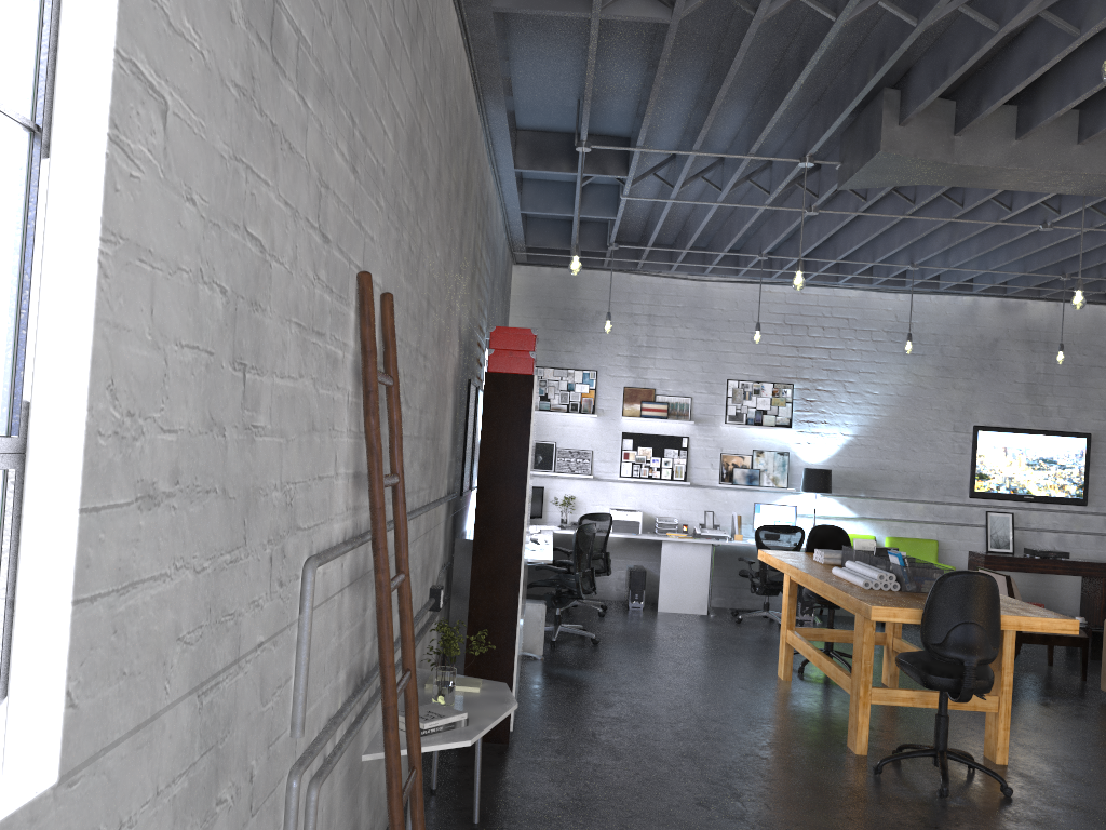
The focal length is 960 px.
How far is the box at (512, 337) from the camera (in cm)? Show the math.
Opposite edges: (489, 338), (536, 340)
Physical size ≈ 26.6 cm
Apparent size = √((536 - 489)² + (340 - 338)²) = 47 px
Distance = focal length · physical size / apparent size = 960 · 26.6 / 47 = 543.3 cm
